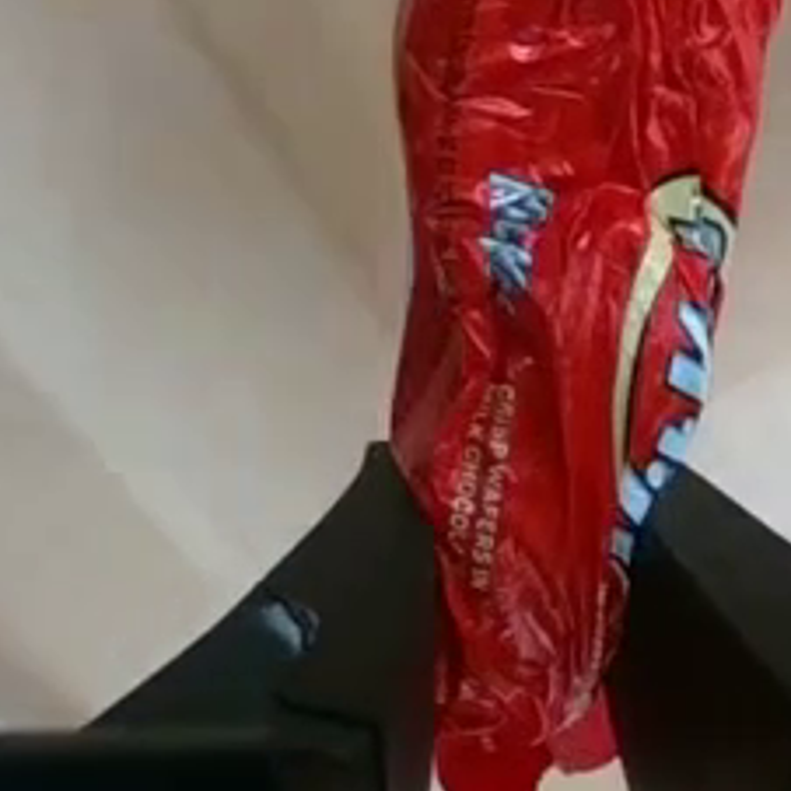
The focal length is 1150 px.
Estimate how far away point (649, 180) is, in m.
0.076
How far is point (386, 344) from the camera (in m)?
0.132
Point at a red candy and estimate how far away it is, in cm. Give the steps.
Pixel: (582, 211)
Edges: (411, 226), (720, 305)
Size in pixels = sqrt((720 - 411)^2 + (305 - 226)^2) = 319 px
Real size ≈ 2.2 cm
Distance = focal length * real size / size in pixels = 1150 * 2.2 / 319 = 7.9 cm
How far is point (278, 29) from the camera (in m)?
0.119
